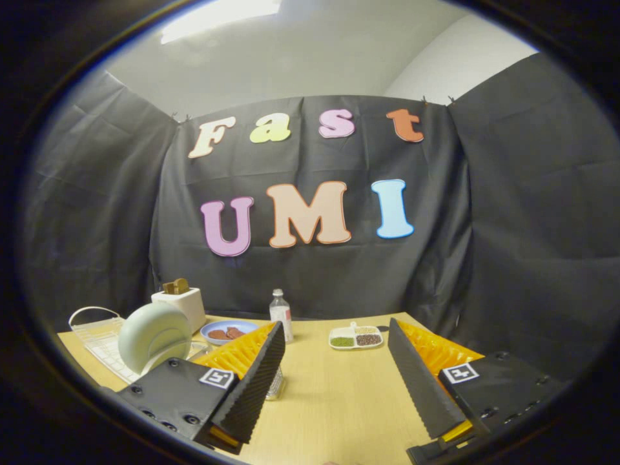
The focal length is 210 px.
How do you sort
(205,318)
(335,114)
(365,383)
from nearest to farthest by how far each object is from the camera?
(365,383), (205,318), (335,114)

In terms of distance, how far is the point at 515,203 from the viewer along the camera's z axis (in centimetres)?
52.1

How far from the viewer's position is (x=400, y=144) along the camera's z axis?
36.97 inches

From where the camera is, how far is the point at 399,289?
2.551ft

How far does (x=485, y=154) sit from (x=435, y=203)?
410 millimetres

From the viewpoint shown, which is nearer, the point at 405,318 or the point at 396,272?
the point at 405,318

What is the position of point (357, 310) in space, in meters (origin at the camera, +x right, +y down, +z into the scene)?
(0.193, 0.381, 0.821)

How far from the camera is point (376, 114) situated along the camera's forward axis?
3.240ft

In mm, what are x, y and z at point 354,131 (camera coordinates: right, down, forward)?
(216, -625, 997)

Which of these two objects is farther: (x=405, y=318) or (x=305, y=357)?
(x=405, y=318)

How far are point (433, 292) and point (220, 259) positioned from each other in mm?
989

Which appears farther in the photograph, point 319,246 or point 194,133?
point 194,133

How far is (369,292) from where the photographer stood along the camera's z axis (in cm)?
82.1

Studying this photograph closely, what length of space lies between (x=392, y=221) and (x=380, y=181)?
8.88 inches

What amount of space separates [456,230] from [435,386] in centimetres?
93.6

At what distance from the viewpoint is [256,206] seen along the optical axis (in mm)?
984

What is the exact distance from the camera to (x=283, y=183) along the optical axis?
98.9cm

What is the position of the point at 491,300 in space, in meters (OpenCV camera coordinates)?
(0.727, 0.317, 0.578)

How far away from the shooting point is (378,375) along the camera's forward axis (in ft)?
1.085

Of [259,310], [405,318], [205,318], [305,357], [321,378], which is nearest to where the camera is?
[321,378]

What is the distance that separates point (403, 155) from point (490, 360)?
42.62 inches

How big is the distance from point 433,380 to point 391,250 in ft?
2.747

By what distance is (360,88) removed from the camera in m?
2.067
